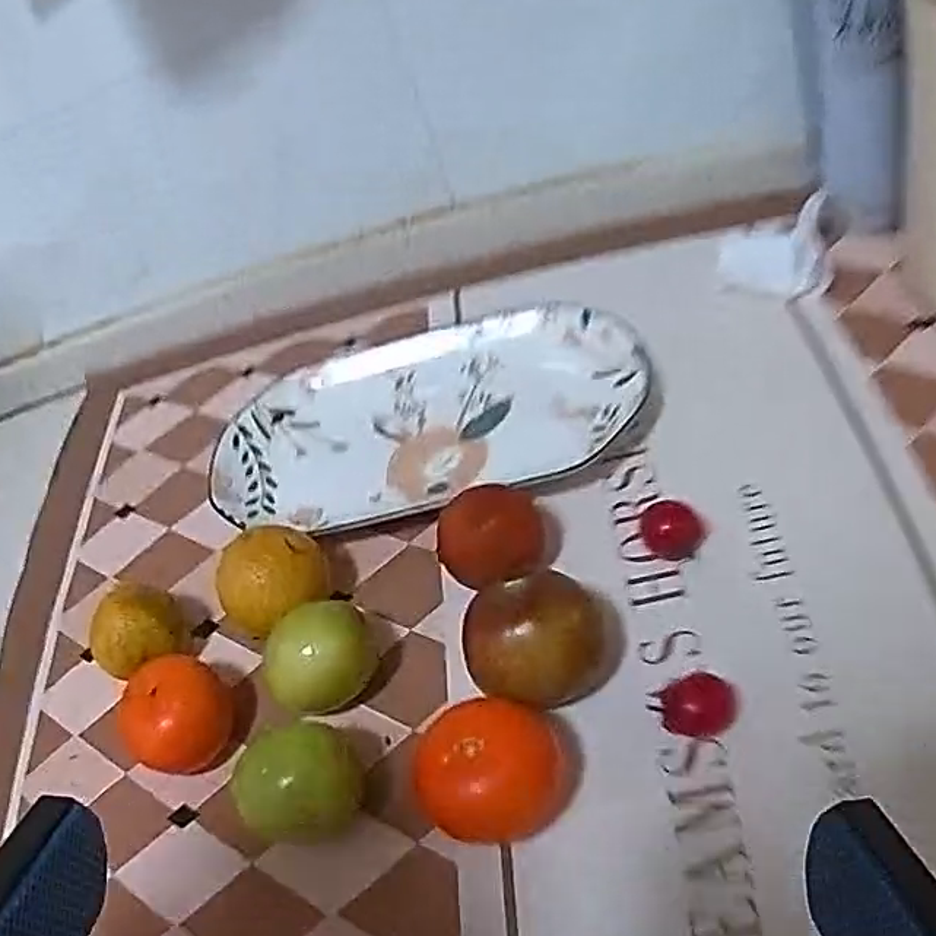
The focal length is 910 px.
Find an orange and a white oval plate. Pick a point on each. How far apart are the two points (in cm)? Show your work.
Orange: at (486, 771), depth ≈ 36.9 cm
White oval plate: at (373, 435), depth ≈ 57.6 cm
Offset in the image plane ≈ 17.8 cm
Depth offset = 57.6 - 36.9 = 20.7 cm
Distance = sqrt(offset in the image plane^2 + depth offset^2) = sqrt(17.8^2 + 20.7^2) = 27.3 cm
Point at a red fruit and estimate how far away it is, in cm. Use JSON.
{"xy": [697, 706], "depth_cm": 38.6}
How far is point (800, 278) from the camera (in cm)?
55.5
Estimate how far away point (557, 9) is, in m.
0.541
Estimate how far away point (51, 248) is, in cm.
65.6
